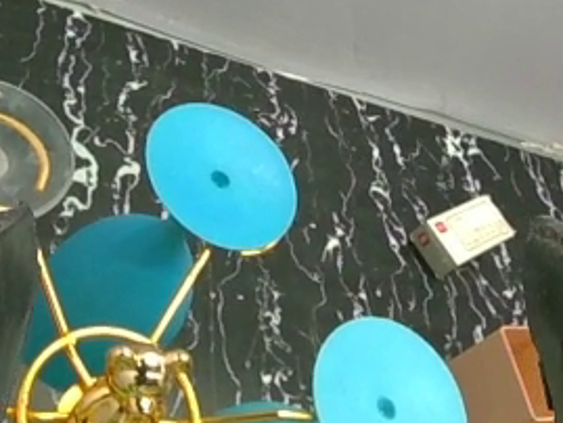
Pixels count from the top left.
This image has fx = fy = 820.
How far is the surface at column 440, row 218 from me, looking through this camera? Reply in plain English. About 85.6 centimetres from the camera.
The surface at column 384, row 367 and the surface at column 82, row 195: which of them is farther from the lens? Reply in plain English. The surface at column 82, row 195, by depth.
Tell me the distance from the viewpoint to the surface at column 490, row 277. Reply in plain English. Around 90.0 centimetres.
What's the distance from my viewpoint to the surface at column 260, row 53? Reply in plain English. The surface at column 260, row 53 sits about 90.0 centimetres away.
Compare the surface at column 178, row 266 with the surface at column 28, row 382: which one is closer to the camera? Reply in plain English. The surface at column 28, row 382 sits closer.
